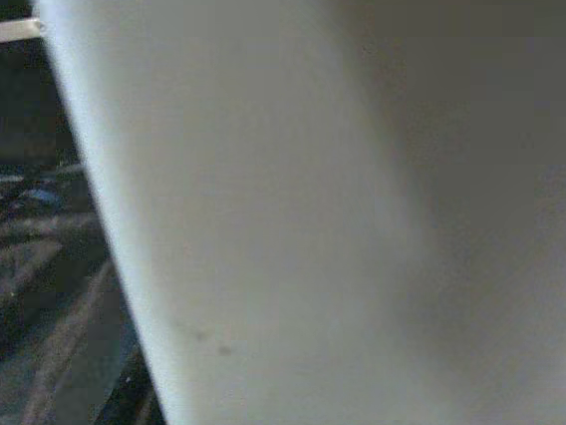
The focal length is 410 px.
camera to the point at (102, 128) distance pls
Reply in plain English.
51mm from the camera.

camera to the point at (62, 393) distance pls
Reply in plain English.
217mm from the camera.

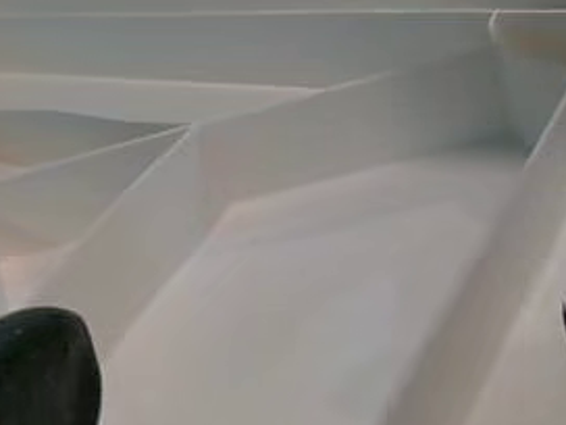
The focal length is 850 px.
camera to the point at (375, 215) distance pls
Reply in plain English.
242mm from the camera.

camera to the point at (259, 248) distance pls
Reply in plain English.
248mm from the camera.

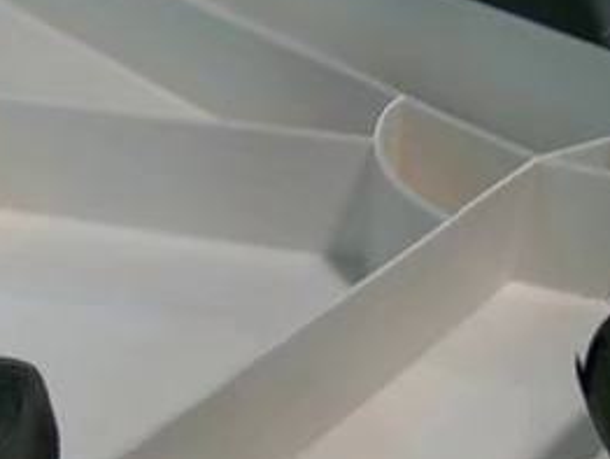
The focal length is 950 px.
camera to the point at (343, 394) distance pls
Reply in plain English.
174mm from the camera.

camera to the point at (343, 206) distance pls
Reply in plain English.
211mm from the camera.

